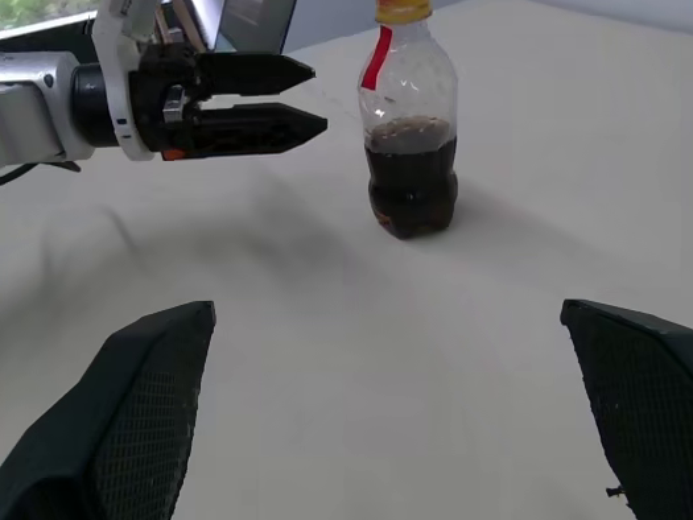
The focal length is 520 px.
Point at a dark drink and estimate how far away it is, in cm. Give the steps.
Pixel: (412, 148)
Endpoints: (371, 179), (455, 176)
Size in pixels = √((455 − 371)² + (179 − 176)²) = 84 px
Real size ≈ 5.5 cm
Distance from the camera = focal length × real size / size in pixels = 520 × 5.5 / 84 = 34.0 cm
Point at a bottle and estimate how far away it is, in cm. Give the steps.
Pixel: (409, 78)
Endpoints: (361, 107), (455, 97)
Size in pixels = √((455 − 361)² + (107 − 97)²) = 95 px
Real size ≈ 5.7 cm
Distance from the camera = focal length × real size / size in pixels = 520 × 5.7 / 95 = 31.2 cm
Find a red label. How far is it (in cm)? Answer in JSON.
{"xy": [371, 75], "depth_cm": 30.2}
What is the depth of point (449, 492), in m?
0.22
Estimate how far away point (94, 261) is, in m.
0.40
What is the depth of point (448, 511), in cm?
21.0
